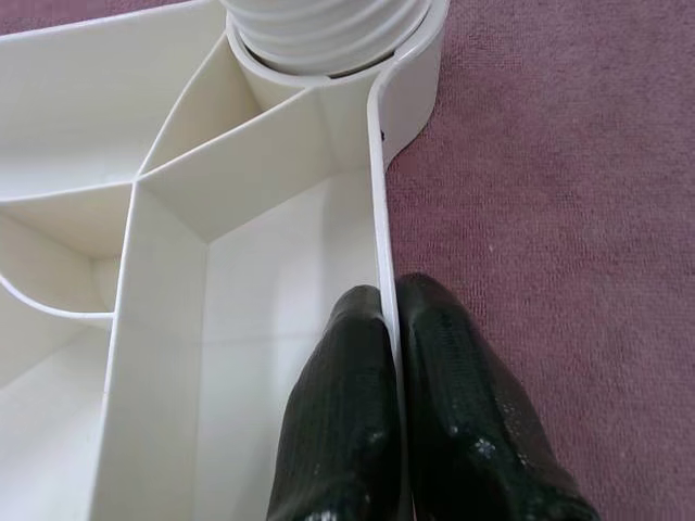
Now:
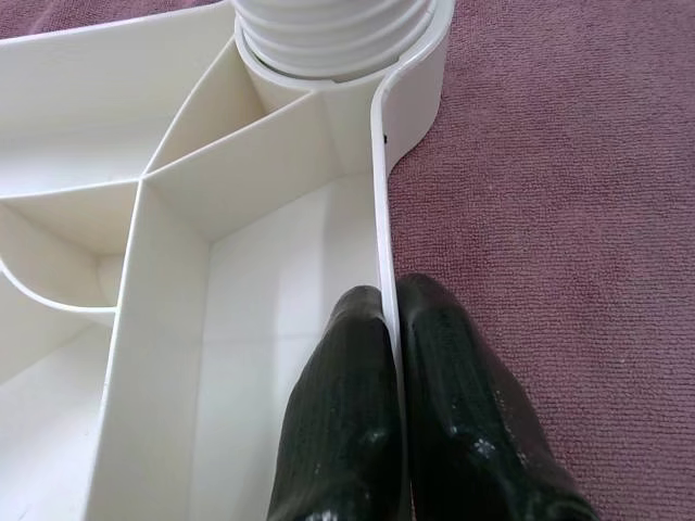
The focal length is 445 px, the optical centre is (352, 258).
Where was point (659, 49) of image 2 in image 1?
out of view
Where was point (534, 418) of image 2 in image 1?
on the gripper
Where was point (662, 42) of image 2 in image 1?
out of view
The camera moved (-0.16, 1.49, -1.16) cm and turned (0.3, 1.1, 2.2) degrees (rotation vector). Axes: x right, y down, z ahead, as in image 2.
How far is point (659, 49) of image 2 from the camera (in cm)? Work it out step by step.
In image 1: out of view, so can't triangulate
Depth ≈ 14.7 cm
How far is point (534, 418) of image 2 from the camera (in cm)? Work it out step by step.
In image 1: it moves with the camera, so can't triangulate
Depth ≈ 6.3 cm
